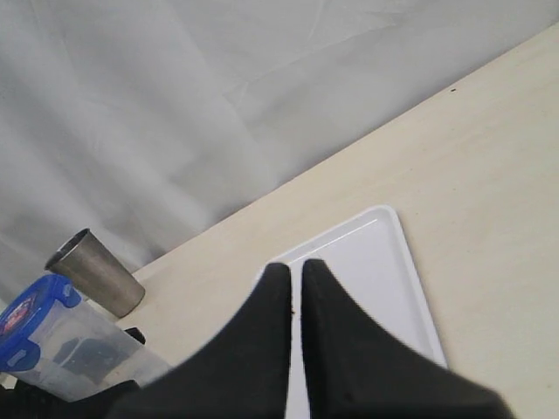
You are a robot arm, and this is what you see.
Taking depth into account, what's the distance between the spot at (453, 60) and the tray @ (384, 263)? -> around 365 mm
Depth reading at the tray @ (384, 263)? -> around 436 mm
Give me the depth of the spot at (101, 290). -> around 713 mm
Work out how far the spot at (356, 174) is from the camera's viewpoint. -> around 621 mm
